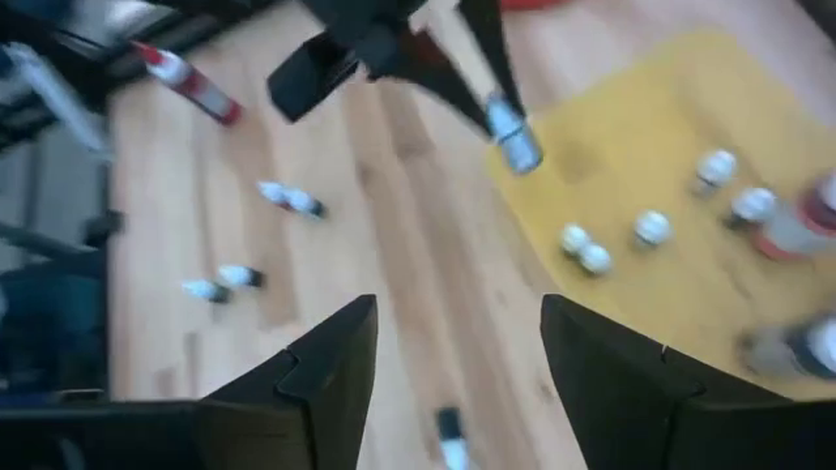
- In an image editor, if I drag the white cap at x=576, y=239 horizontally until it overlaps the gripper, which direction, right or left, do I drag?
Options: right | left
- left
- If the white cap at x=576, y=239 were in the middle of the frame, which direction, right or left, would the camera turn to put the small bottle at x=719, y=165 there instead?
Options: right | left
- right
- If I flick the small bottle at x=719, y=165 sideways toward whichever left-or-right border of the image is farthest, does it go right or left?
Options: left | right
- left
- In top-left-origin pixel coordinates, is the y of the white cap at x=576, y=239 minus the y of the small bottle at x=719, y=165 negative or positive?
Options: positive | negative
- positive
